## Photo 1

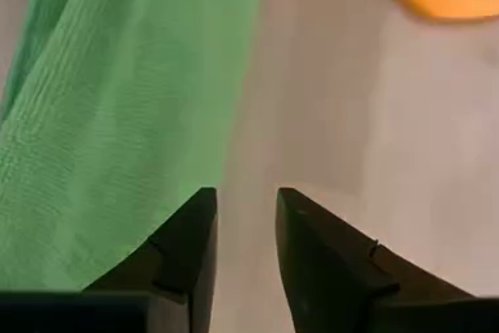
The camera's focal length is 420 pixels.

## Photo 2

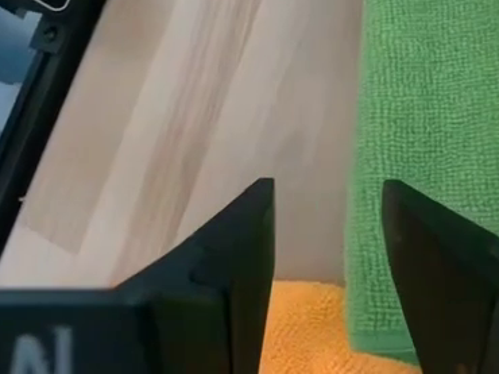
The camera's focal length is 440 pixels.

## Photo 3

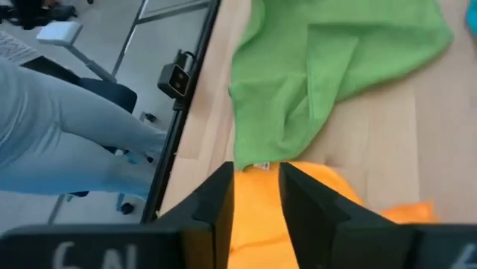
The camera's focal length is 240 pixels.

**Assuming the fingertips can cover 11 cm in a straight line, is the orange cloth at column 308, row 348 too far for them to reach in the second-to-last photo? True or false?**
false

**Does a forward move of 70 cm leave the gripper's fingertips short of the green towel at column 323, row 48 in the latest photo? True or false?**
false

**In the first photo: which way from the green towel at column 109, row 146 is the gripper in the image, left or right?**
right

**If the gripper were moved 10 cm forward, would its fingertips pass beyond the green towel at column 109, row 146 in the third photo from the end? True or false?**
true

